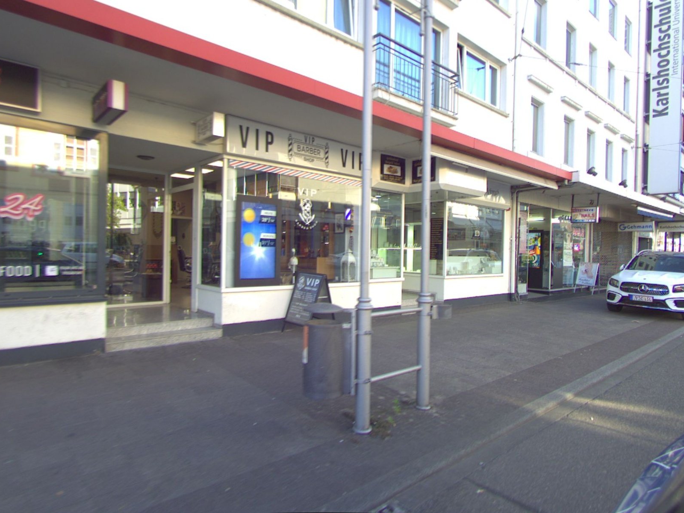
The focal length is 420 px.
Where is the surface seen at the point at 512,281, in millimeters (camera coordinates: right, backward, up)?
(5115, -12991, -733)

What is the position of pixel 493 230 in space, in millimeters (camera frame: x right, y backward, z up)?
(4519, -12923, 759)

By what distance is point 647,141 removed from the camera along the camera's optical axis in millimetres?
22856

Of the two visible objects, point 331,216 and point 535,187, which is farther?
point 535,187

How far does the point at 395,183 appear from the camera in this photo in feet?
29.3

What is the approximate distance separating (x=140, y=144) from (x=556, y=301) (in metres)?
12.1

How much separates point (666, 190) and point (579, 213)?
39.0ft

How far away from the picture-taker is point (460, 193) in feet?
31.6

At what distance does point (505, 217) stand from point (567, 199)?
4.70m

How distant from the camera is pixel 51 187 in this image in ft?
16.4

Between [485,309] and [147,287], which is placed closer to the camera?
[147,287]

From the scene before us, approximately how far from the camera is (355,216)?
880cm

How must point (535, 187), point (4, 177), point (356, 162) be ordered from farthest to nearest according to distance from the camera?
point (535, 187) → point (356, 162) → point (4, 177)

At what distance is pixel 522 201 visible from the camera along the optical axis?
13.3m

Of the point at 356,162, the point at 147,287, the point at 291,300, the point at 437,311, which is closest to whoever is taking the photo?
the point at 291,300

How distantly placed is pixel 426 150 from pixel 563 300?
36.4 ft

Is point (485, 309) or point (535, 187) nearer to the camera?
point (485, 309)

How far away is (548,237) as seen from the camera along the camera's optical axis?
1595cm

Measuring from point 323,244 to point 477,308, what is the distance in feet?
14.3

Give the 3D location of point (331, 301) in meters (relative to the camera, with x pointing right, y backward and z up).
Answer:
(-0.21, -8.09, -0.82)

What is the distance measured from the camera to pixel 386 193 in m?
9.72

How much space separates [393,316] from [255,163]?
14.1 ft

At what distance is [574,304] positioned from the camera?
12634 mm
